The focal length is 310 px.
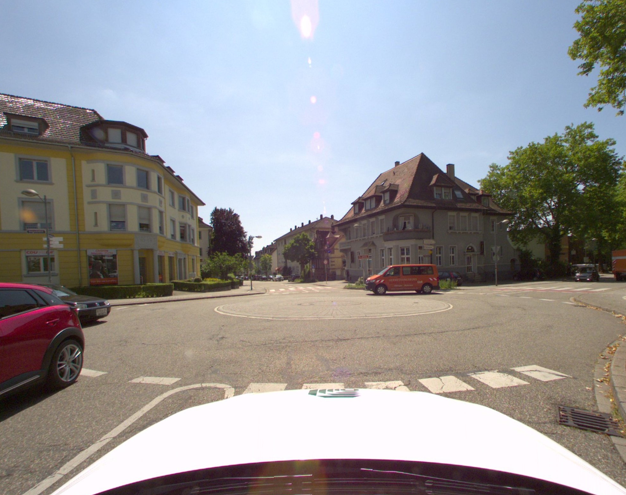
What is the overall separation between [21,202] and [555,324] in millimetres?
31378

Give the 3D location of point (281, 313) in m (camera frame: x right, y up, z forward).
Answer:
(-1.02, -2.18, 10.19)

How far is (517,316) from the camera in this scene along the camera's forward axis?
8.87 m

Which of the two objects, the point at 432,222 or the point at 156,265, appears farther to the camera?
the point at 432,222

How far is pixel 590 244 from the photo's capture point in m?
59.9

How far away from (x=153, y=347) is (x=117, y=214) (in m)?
22.5

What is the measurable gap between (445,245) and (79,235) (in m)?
33.6

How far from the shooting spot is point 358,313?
31.5 ft

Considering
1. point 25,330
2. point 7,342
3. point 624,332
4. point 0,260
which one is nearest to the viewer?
point 7,342

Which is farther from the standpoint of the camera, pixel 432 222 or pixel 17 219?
pixel 432 222

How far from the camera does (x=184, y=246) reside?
36.2 metres

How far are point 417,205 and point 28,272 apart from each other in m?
32.8

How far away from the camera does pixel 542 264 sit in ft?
145

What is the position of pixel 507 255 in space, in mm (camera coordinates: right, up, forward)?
(25871, -1085, 39476)

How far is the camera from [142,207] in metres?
26.4

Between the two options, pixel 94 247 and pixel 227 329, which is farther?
pixel 94 247

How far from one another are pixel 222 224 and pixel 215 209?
3.14m

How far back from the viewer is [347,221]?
1673 inches

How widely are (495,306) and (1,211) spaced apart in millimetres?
30882

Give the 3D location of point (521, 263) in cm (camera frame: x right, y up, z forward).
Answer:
(2828, -212, 4027)

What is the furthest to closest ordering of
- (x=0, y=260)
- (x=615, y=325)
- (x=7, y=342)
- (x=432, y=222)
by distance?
(x=432, y=222) → (x=0, y=260) → (x=615, y=325) → (x=7, y=342)

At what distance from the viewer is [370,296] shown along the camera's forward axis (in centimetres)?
1899

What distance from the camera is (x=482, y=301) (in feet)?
44.5
